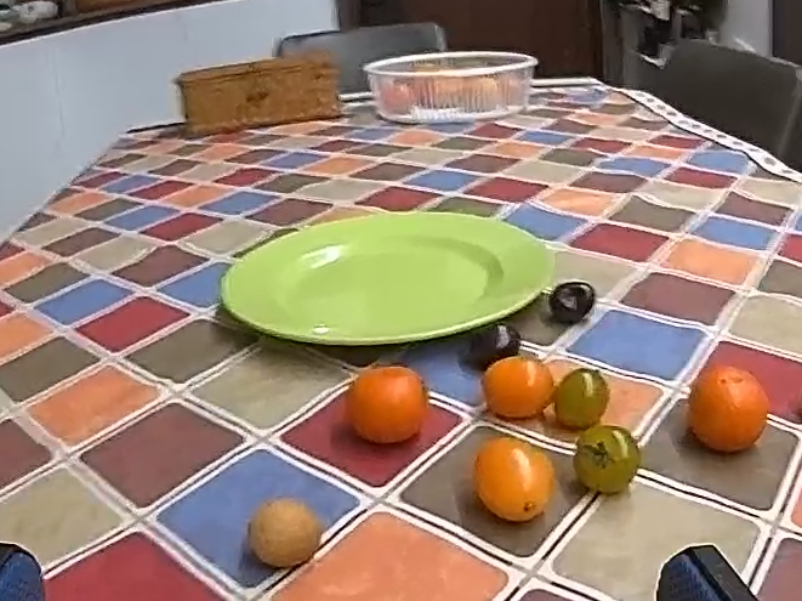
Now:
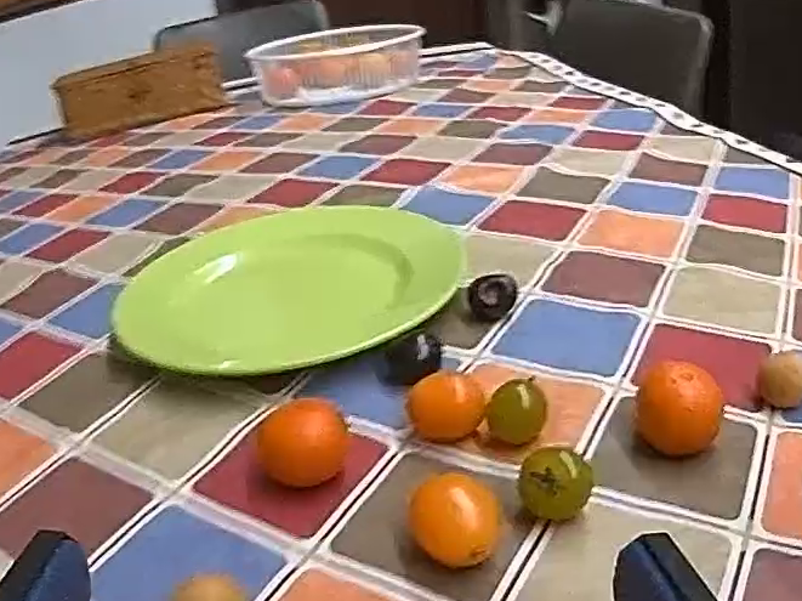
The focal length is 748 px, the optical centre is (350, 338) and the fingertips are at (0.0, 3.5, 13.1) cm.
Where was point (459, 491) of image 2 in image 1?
[518, 452]
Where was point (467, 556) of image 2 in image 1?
[520, 511]
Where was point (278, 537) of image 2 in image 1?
[354, 483]
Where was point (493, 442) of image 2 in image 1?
[556, 423]
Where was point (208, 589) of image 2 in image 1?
[285, 517]
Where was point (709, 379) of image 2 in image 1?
[758, 388]
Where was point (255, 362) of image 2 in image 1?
[349, 335]
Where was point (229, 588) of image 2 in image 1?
[305, 519]
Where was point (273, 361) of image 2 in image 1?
[365, 336]
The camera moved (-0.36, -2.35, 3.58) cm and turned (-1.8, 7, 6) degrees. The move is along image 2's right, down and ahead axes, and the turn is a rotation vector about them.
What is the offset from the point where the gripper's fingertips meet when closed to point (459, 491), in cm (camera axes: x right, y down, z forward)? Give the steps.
In image 1: (518, 452)
Lens distortion: small
With the camera's turn undone = (518, 452) rotated by (1.8, -7, -6) degrees = (433, 413)
Shift in y = 413 - 491 = -78 px
Pixels from centre = 413 - 338 = 75 px
Depth = (focal length * move down - pixels from centre * move ahead) / shift = (748 * (-2.35) - 75 * 3.58) / (-78) = (-1757.8 - 268.5) / (-78) = -2026.3 / (-78) = 26.0 cm
Right of the camera = (x - centre x) * depth / focal length = (459 - 350) * 26.0 / 748 = 3.8 cm
Down from the camera = (y - centre y) * depth / focal length = (491 - 338) * 26.0 / 748 = 5.3 cm
From the fingertips = (right, down, depth) - fingertips = (3.8, 5.3, 26.0) - (0.0, 3.5, 13.1) = (3.8, 1.8, 12.9) cm
Would closing now pinch that exact spot? no
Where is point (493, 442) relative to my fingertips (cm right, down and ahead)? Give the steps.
In image 1: (556, 423)
Lens distortion: small
With the camera's turn undone = (556, 423) rotated by (1.8, -7, -6) degrees = (466, 381)
Shift in y = 381 - 442 = -61 px
Pixels from centre = 381 - 338 = 43 px
Depth = (focal length * move down - pixels from centre * move ahead) / shift = (748 * (-2.35) - 43 * 3.58) / (-61) = (-1757.8 - 153.94) / (-61) = -1911.74 / (-61) = 31.3 cm
Right of the camera = (x - centre x) * depth / focal length = (493 - 350) * 31.3 / 748 = 6.0 cm
Down from the camera = (y - centre y) * depth / focal length = (442 - 338) * 31.3 / 748 = 4.4 cm
From the fingertips = (right, down, depth) - fingertips = (6.0, 4.4, 31.3) - (0.0, 3.5, 13.1) = (6.0, 0.9, 18.2) cm
Would closing now pinch that exact spot? no
